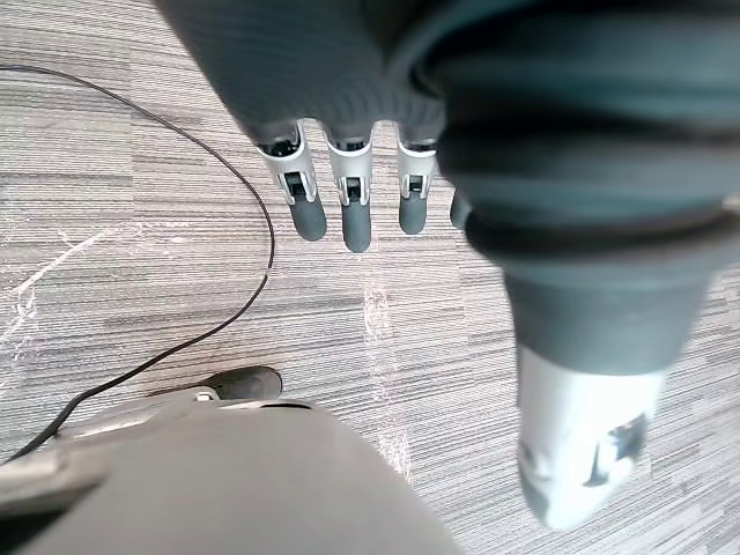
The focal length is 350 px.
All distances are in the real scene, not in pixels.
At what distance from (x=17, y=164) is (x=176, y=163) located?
182 mm

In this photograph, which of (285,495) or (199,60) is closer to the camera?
(199,60)

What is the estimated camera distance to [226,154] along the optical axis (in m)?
0.54

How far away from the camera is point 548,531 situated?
0.71m

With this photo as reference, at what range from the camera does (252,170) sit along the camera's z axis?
0.55 m

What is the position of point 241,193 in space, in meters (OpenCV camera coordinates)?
(-0.216, -0.146, 0.540)

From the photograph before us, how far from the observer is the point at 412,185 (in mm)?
154

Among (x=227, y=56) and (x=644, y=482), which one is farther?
(x=644, y=482)

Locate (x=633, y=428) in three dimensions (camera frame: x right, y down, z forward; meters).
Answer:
(0.043, 0.024, 0.061)

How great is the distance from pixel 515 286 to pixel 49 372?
586 mm

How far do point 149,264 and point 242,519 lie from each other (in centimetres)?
45.0

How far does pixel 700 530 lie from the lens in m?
0.90

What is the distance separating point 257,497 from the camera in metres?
0.16

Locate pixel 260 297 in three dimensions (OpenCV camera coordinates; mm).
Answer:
(-184, 14, 535)

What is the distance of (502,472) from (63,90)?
92.9 centimetres

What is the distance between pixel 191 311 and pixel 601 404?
538 mm

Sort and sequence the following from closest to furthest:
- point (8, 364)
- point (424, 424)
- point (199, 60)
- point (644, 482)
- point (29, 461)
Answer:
point (199, 60) < point (29, 461) < point (8, 364) < point (424, 424) < point (644, 482)

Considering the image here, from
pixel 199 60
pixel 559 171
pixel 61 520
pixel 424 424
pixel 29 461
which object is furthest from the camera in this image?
pixel 424 424

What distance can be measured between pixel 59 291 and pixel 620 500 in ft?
3.65

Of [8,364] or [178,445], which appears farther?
[8,364]

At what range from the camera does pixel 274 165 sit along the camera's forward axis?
0.433 feet

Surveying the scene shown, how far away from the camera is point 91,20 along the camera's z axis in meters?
0.49

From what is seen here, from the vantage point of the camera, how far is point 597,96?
44mm
